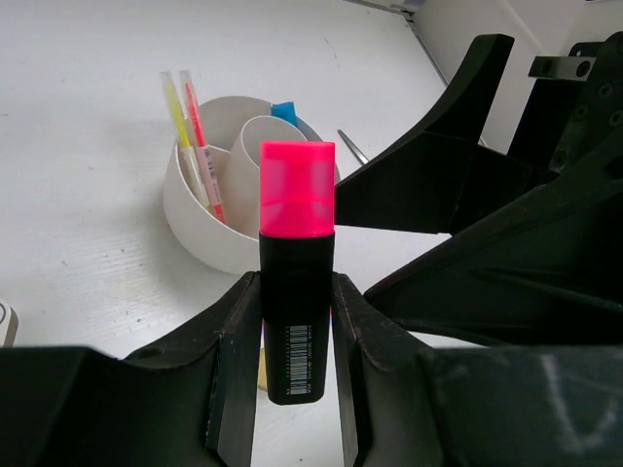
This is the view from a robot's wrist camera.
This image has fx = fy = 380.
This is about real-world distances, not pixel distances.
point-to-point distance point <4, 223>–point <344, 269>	308 millimetres
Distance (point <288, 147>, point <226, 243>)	178 millimetres
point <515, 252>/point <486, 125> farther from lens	point <486, 125>
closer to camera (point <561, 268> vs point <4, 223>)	point <561, 268>
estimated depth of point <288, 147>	123 millimetres
